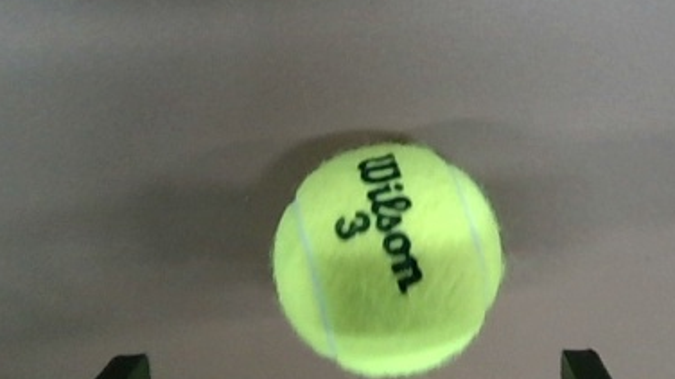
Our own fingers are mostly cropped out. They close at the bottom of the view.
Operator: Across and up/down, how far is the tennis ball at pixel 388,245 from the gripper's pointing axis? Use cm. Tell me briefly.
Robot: Shift 0.7 centimeters to the right and 2.2 centimeters up.
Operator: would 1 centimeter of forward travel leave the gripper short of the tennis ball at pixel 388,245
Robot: yes
